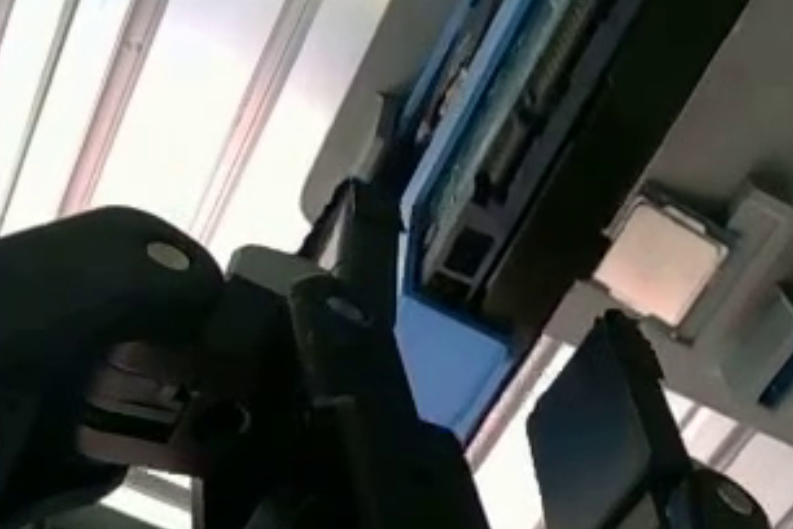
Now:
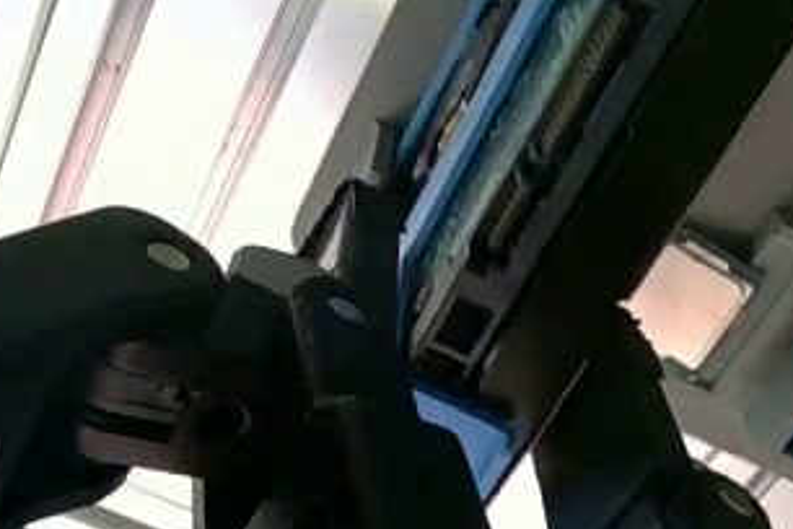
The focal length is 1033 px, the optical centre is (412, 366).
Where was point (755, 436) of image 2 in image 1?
[732, 392]
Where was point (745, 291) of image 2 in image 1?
[721, 252]
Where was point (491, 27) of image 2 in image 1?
[486, 3]
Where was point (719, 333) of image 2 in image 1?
[697, 292]
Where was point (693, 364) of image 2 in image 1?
[673, 321]
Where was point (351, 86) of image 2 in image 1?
[352, 71]
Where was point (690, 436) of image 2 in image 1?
[676, 401]
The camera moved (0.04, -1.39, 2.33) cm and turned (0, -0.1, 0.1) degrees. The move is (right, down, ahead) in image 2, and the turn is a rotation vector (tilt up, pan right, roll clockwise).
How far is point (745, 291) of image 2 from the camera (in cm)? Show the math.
In image 1: (721, 252)
Lens distortion: small
Without the rotation = (721, 252) rotated by (0, 0.1, -0.1) degrees = (723, 251)
Disparity in y = 251 - 291 = -40 px
Pixels from centre = 251 - 366 = -115 px
Depth = (focal length * move down - pixels from centre * move ahead) / disparity = (1033 * (-1.39) - (-115) * 2.33) / (-40) = (-1435.87 - (-267.95)) / (-40) = -1167.92 / (-40) = 29.2 cm
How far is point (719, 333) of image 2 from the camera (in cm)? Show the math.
In image 1: (697, 292)
Lens distortion: small
Without the rotation = (697, 292) rotated by (0, 0.1, -0.1) degrees = (699, 291)
Disparity in y = 291 - 333 = -42 px
Pixels from centre = 291 - 366 = -75 px
Depth = (focal length * move down - pixels from centre * move ahead) / disparity = (1033 * (-1.39) - (-75) * 2.33) / (-42) = (-1435.87 - (-174.75)) / (-42) = -1261.12 / (-42) = 30.0 cm
